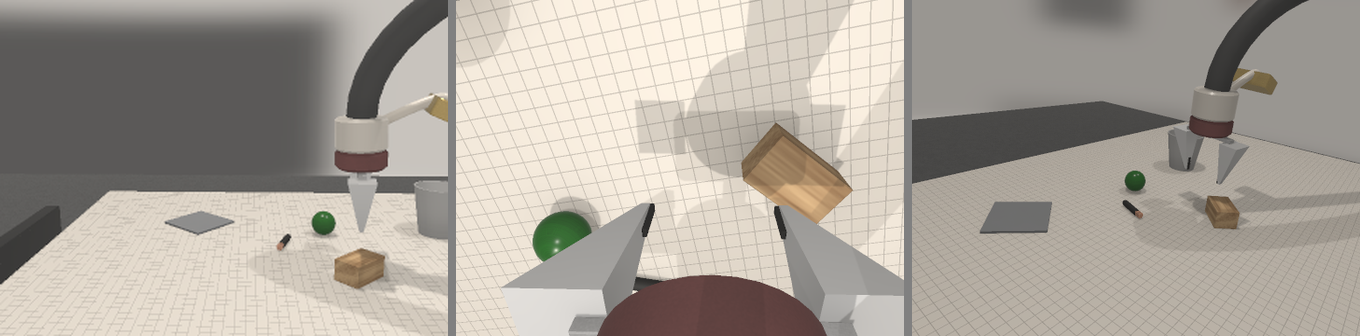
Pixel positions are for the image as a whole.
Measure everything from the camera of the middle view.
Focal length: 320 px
what's the in-plane offset to the ball from the tool tip's line
Measure in cm. Tell me briefly.
Shift it 11 cm to the left and 4 cm down.

Looking at the image, is the block situated on the gripper's left or right? Tell me briefly.
Confirmed: right.

if the hand moves 4 cm straight ahead, does it still fall short of the block
Answer yes or no.
no

Along the gripper's pointing direction, how far is the fingertip plane from the ball in cm? Tell me briefly.
About 3 cm, forward only.

